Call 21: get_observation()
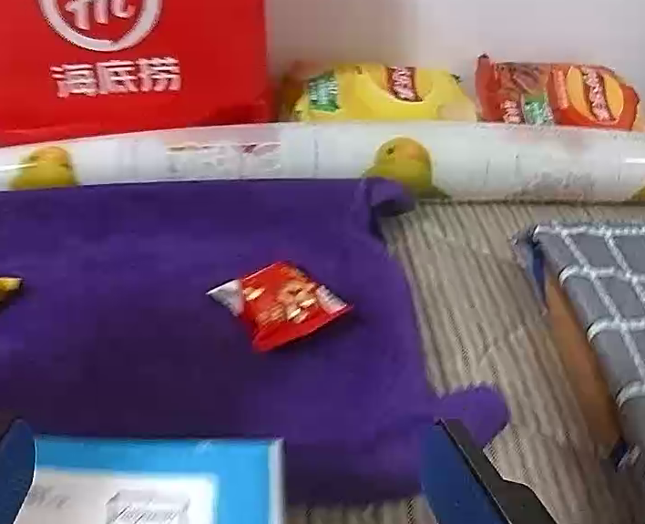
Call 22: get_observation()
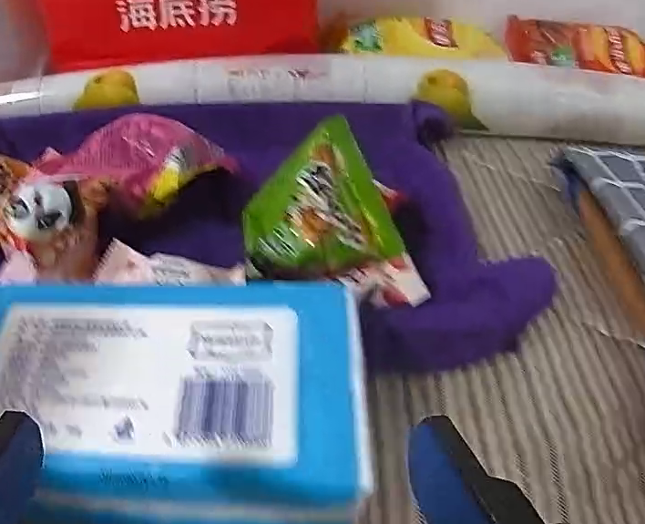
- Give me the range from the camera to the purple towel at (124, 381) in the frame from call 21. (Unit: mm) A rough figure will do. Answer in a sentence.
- Measured from the camera, the purple towel at (124, 381) in the frame from call 21 is 280 millimetres away.
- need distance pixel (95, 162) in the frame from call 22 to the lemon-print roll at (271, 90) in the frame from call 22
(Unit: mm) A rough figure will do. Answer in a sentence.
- The distance from pixel (95, 162) in the frame from call 22 to the lemon-print roll at (271, 90) in the frame from call 22 is 149 millimetres.
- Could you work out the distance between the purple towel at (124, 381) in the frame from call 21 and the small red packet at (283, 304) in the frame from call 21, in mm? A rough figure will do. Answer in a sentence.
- The Euclidean distance from the purple towel at (124, 381) in the frame from call 21 to the small red packet at (283, 304) in the frame from call 21 measures 95 millimetres.
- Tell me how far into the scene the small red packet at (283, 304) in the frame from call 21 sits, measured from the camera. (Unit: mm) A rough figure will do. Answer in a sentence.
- The small red packet at (283, 304) in the frame from call 21 has a depth from the camera of 301 millimetres.
